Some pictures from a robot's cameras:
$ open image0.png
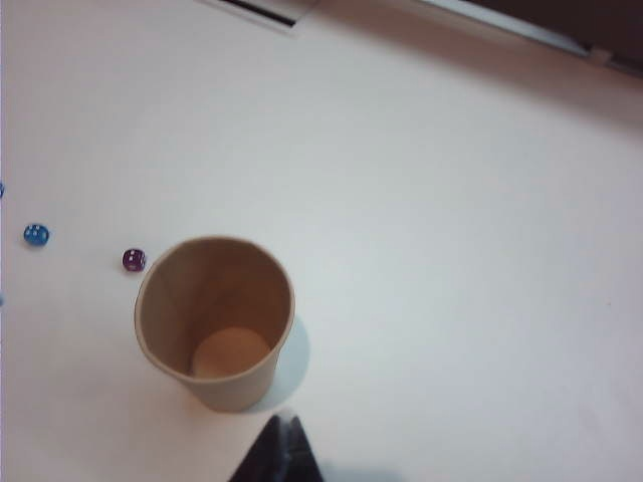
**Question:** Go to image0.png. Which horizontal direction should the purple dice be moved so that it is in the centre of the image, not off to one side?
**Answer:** right

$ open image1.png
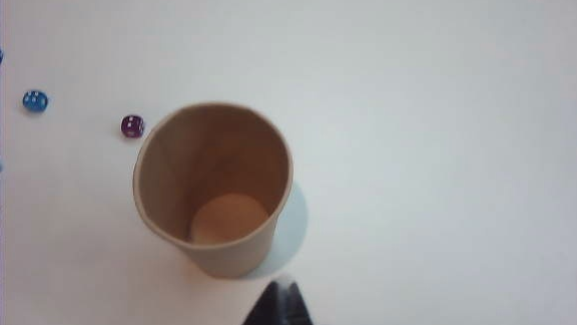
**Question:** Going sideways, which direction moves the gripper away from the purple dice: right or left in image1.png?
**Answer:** right

